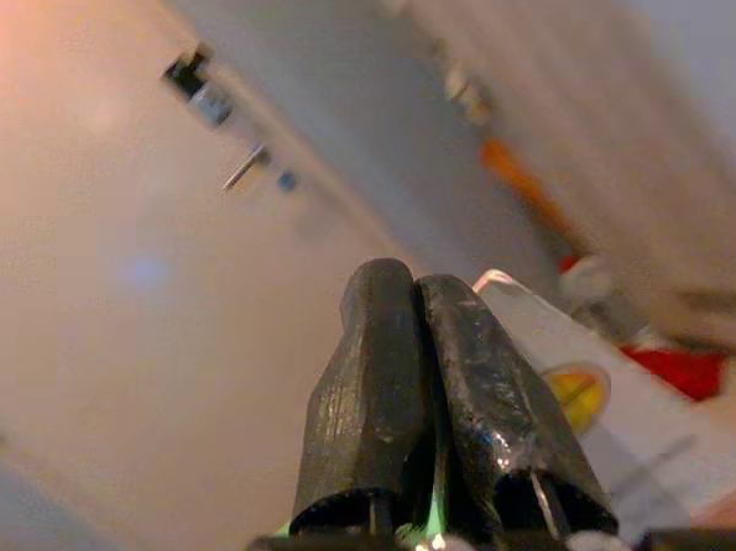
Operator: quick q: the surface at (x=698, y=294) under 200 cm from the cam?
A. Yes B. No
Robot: A. Yes
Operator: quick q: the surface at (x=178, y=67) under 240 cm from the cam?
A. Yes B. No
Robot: A. Yes
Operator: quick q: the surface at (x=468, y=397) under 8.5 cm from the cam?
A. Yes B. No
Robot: A. Yes
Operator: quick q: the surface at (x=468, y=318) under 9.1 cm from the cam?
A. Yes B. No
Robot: A. Yes
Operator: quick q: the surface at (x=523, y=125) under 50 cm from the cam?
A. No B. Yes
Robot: A. No
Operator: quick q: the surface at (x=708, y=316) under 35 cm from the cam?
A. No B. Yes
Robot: A. No
